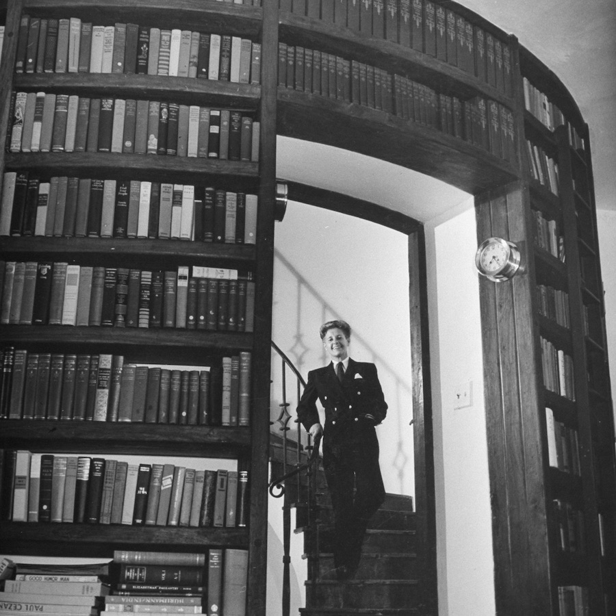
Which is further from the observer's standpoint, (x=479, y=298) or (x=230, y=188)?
(x=479, y=298)

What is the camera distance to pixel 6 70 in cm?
250

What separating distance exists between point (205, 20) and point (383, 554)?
2.53 metres

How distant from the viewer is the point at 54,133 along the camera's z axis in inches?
97.7

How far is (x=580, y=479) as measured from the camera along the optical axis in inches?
131

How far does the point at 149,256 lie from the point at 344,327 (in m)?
1.72

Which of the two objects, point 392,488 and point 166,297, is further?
point 392,488

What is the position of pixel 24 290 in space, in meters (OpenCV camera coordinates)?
(-0.84, -0.05, 2.36)

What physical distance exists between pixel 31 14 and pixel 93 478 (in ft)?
4.99

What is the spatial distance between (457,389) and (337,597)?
45.3 inches

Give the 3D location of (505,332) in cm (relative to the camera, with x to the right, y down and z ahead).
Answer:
(81, 10, 323)

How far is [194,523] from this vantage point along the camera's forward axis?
7.38ft

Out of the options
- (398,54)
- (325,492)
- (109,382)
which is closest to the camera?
(109,382)

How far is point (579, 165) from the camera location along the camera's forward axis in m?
3.92

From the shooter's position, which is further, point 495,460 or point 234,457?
point 495,460

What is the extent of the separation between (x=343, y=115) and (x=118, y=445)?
1356 millimetres

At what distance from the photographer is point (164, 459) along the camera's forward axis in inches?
101

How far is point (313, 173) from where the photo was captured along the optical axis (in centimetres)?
366

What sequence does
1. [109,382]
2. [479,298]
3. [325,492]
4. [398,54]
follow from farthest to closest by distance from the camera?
[325,492], [479,298], [398,54], [109,382]

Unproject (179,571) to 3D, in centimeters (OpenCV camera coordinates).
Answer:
(-36, 74, 222)

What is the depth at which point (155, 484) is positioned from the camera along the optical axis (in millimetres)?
2266

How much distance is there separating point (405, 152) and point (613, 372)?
2.00m

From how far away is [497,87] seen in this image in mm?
3230
